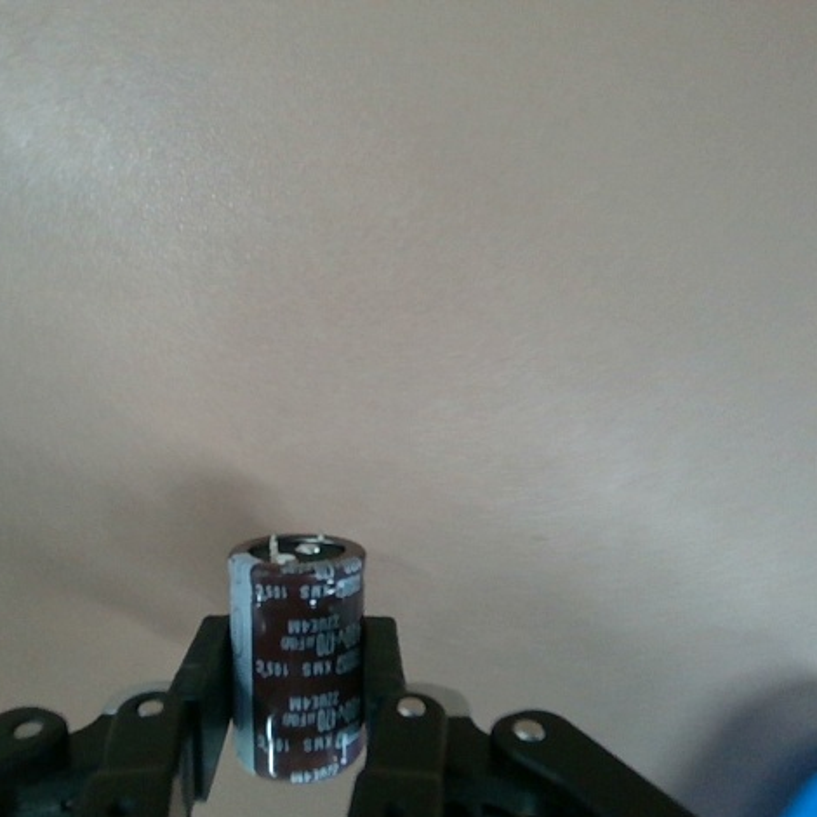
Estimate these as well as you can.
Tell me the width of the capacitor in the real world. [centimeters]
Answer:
2.6
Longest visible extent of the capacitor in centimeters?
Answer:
5.1
